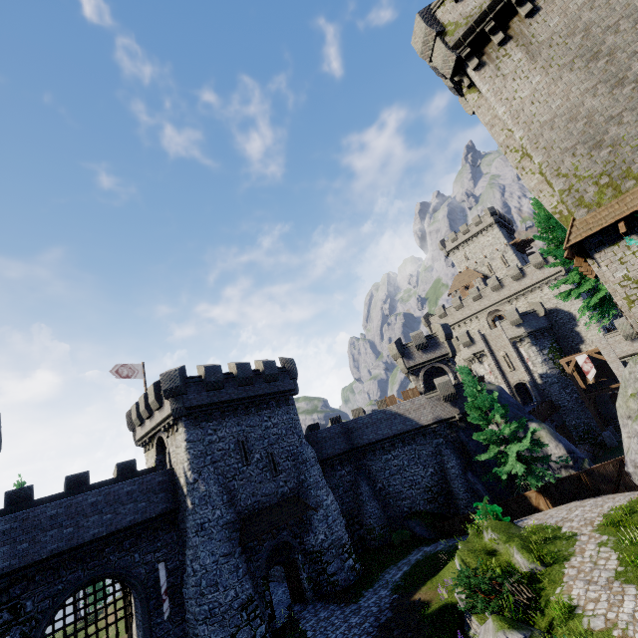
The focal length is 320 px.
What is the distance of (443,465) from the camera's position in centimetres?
2845

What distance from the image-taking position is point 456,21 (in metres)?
15.4

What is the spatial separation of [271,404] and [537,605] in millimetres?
19699

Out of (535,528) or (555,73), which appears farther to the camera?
(535,528)

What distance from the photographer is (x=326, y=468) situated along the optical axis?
29562 millimetres

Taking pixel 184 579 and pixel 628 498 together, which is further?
pixel 184 579

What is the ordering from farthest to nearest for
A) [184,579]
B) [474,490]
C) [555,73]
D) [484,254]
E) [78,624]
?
1. [484,254]
2. [78,624]
3. [474,490]
4. [184,579]
5. [555,73]

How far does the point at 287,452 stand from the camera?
2569 cm

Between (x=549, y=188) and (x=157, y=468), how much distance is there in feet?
101

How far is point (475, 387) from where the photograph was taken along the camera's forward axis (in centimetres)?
2514

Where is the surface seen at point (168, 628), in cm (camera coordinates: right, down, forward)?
(-897, 1851, 1908)

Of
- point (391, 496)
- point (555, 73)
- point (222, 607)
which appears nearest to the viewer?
point (555, 73)

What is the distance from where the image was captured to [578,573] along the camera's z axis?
11578mm

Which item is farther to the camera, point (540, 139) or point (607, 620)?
point (540, 139)

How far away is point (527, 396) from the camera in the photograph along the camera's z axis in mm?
44250

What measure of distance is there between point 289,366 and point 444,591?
60.0 feet

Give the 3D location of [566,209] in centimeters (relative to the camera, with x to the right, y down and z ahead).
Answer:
(993, -438, 1279)

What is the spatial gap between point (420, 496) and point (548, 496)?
10.8 meters

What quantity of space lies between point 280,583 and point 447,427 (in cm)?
1933

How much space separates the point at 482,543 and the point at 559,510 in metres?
5.92

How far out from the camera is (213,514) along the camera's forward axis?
19.8 meters

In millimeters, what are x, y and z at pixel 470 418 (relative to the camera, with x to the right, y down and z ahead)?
(11954, 7851, 25250)

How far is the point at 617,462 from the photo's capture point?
2111cm
